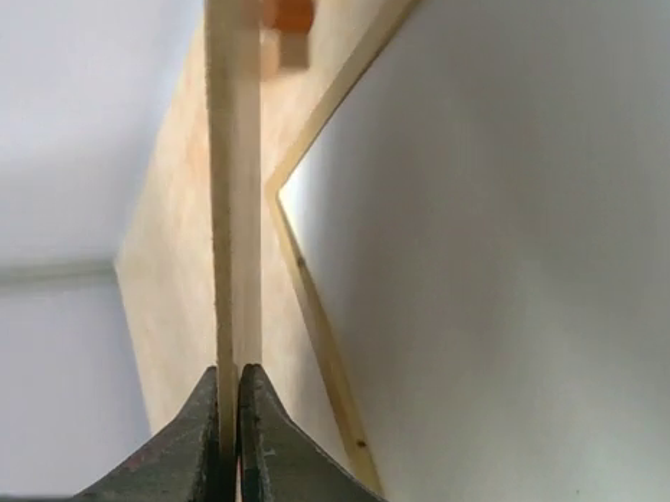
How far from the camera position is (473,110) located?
1.049ft

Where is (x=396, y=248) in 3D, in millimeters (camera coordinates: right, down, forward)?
(35, -1, 376)

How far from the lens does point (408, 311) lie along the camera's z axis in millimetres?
371

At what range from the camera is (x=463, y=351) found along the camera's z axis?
0.34 metres

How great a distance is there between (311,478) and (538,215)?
9.27 inches

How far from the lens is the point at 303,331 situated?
48.0 cm

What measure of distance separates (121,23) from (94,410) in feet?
1.94

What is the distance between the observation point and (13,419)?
2.832 feet

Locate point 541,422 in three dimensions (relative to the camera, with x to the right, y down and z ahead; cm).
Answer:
(9.4, 7.9, 29.5)

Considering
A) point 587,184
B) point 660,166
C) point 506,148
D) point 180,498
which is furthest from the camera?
point 506,148

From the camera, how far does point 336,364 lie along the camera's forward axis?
42.9 cm

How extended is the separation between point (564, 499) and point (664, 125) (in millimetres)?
163

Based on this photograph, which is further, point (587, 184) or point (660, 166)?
point (587, 184)

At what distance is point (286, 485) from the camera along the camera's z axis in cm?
7.6

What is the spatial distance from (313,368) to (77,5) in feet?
1.36

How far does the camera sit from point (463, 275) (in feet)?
1.09

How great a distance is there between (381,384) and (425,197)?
0.405ft

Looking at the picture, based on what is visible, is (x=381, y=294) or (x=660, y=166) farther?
(x=381, y=294)

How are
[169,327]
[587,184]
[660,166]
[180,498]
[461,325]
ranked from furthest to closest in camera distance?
[169,327] → [461,325] → [587,184] → [660,166] → [180,498]

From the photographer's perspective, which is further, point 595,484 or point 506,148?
point 506,148

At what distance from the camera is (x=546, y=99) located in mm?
284

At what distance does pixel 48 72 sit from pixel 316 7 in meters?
0.36

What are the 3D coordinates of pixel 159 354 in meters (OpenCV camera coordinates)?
(-0.242, 0.143, 0.831)
